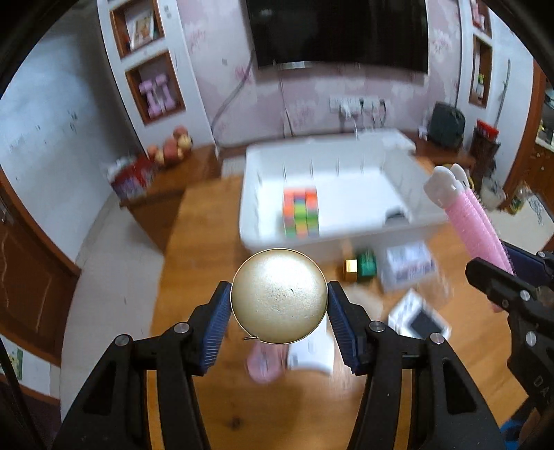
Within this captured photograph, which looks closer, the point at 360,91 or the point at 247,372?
the point at 247,372

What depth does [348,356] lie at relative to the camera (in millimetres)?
70

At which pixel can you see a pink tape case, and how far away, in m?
(264,363), 0.209 m

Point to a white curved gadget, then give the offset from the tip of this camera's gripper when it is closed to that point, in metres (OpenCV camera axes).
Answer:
[311,352], offset (0.039, 0.102, 0.079)

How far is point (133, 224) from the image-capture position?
1483mm

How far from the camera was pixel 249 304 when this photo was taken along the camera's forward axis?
0.100 meters

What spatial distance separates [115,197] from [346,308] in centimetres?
252.9

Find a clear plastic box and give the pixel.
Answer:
(409, 266)

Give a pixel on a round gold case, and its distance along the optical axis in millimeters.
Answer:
[278, 295], 99 millimeters

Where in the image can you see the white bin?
(258, 193)

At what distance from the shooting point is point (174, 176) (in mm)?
898

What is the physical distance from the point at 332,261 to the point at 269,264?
0.197 metres

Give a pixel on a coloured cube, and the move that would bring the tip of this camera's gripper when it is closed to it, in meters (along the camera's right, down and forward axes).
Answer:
[300, 213], offset (0.033, -0.061, 0.172)

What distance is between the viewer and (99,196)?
1577 millimetres

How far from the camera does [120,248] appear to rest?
132.6 centimetres

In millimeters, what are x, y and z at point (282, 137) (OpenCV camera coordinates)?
(33, -584, 1234)

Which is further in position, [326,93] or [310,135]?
[310,135]

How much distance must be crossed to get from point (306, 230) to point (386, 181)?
232 millimetres

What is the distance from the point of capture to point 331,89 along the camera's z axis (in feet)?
3.288

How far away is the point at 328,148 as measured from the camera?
0.397 m

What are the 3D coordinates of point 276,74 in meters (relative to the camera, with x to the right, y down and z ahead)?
(-0.007, -0.852, 0.924)

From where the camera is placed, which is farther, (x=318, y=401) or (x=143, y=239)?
(x=143, y=239)

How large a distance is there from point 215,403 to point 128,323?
112.1 cm
